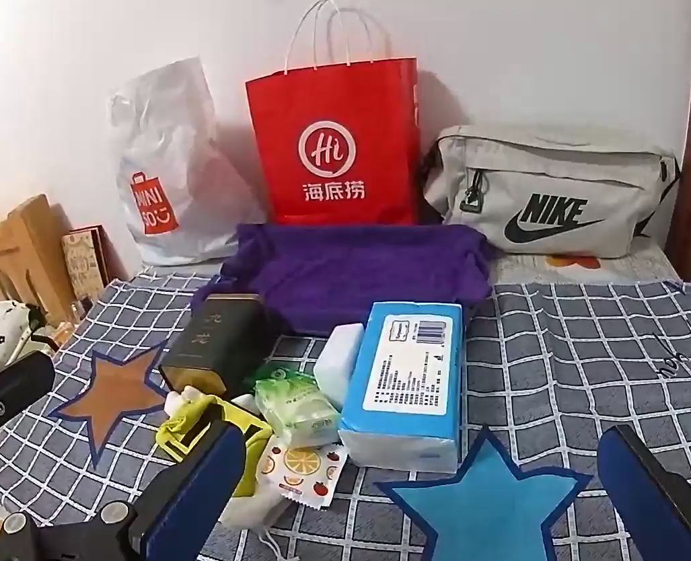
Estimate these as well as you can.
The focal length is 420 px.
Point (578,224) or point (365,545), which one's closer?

point (365,545)

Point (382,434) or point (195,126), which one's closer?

point (382,434)

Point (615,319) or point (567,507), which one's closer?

point (567,507)

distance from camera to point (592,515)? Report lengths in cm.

roughly 23.1 centimetres

